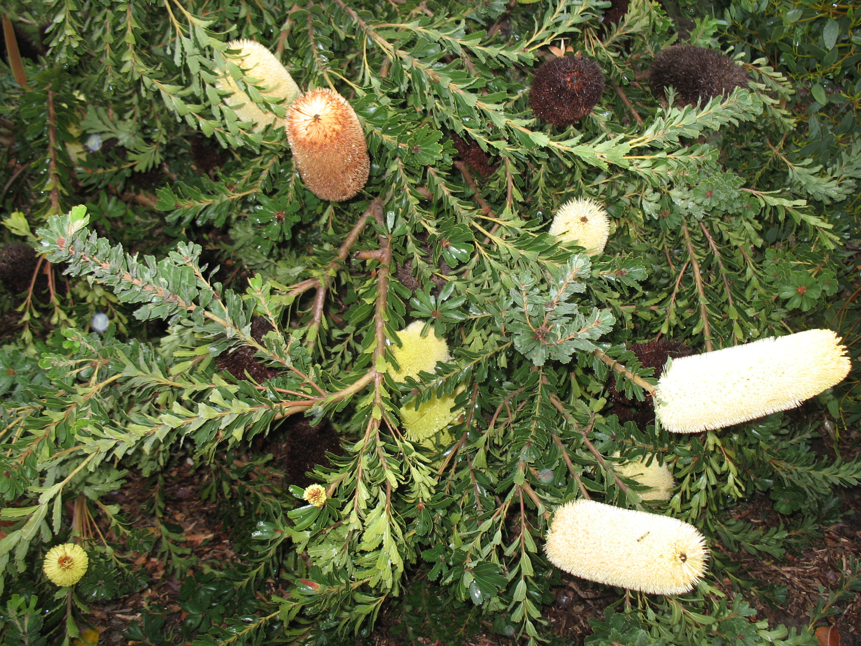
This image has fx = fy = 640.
The banksia flower spike styles @ 749,380 are approximately six centimetres in width.
Side to side, the width of the brown seed cone @ 328,145 is about seven centimetres.
By my estimate, the banksia flower spike styles @ 749,380 are fifty-two centimetres from the camera.
Physically, the banksia flower spike styles @ 749,380 are about sixteen centimetres in length.
